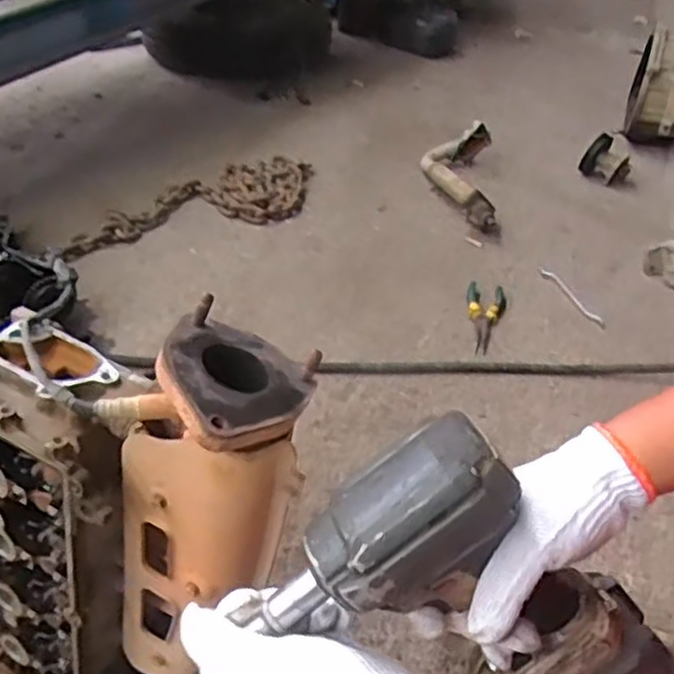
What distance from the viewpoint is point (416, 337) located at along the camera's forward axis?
4.041 ft

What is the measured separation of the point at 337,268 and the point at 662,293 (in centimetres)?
62.8

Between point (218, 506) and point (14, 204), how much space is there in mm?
1320

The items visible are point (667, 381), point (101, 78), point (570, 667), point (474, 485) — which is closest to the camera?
point (474, 485)

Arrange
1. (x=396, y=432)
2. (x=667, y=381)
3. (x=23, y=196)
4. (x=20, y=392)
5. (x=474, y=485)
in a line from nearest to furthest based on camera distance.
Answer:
(x=474, y=485) → (x=20, y=392) → (x=396, y=432) → (x=667, y=381) → (x=23, y=196)

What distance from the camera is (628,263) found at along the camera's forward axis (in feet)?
4.82

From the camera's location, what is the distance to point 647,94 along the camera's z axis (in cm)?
186.4

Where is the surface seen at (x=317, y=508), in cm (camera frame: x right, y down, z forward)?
(-2.5, 21.9, 93.0)

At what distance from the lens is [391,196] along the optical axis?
1758 millimetres

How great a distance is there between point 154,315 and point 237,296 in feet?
0.49

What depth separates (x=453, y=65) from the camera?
99.21 inches

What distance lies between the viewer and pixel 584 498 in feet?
1.33

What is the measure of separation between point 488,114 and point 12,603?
1.92 meters

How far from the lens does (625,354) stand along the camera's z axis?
1219mm

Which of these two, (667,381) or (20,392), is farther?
(667,381)

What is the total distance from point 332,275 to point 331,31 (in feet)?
5.56

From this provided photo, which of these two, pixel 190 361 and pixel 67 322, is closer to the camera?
pixel 190 361

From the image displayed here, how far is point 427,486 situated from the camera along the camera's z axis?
36.6cm

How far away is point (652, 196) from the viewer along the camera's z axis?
168.7 cm

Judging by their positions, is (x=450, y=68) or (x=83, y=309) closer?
(x=83, y=309)

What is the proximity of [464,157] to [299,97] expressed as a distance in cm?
60.1

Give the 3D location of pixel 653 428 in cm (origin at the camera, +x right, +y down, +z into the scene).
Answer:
(17.6, 5.1, 40.6)

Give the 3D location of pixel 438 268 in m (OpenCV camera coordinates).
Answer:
(0.203, -0.138, 1.452)
